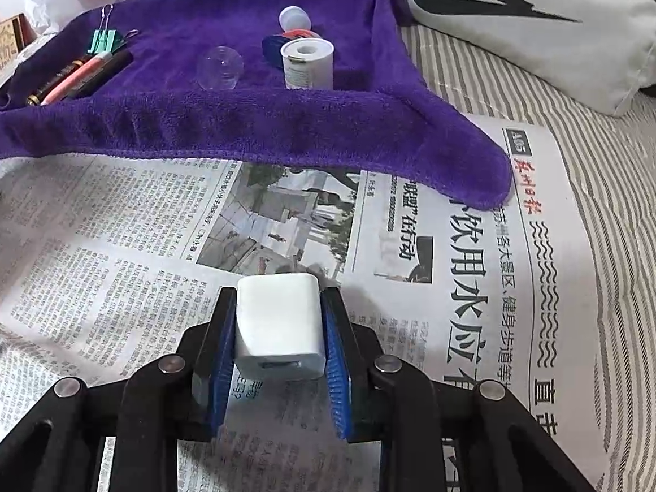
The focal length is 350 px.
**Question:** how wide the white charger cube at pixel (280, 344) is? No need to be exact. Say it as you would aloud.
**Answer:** Twenty-six millimetres

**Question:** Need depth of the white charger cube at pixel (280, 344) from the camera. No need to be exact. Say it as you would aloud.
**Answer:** Ninety-five millimetres

